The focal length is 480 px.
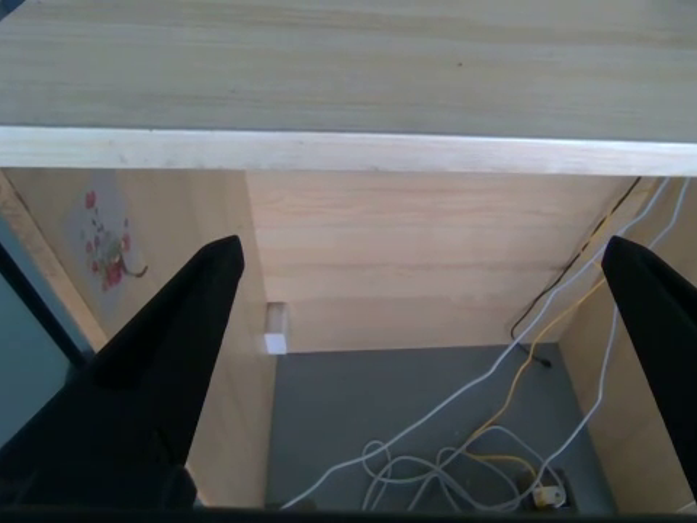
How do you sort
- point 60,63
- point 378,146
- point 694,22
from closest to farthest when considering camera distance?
point 378,146 → point 60,63 → point 694,22

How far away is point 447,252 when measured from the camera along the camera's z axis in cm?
94.6

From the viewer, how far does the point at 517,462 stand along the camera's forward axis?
1.02 m

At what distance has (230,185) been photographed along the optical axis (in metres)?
0.68

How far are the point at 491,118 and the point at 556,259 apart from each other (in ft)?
2.77

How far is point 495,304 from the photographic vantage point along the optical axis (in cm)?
108.1

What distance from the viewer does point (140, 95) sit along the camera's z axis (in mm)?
224

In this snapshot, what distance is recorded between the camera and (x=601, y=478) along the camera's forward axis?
1008mm

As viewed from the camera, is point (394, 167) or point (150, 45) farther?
point (150, 45)

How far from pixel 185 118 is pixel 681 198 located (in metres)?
0.84

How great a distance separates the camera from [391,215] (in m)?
0.87

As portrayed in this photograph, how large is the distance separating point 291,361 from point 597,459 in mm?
732

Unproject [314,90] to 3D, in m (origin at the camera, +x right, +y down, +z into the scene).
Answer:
(-0.016, -0.079, 0.228)

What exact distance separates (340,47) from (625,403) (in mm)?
976

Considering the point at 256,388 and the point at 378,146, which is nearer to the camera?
the point at 378,146

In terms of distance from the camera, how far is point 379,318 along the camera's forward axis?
109.3 centimetres

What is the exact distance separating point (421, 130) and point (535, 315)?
3.253ft

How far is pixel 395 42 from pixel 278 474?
3.103 ft

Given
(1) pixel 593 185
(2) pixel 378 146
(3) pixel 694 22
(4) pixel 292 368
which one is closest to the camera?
(2) pixel 378 146

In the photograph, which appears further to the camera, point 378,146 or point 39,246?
point 39,246

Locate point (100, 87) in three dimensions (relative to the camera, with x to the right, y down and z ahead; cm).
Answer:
(-11.1, -7.8, 22.8)

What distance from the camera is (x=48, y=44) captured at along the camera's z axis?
0.25 meters

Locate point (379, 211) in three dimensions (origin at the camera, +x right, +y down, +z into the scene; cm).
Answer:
(5.3, -8.7, 85.9)
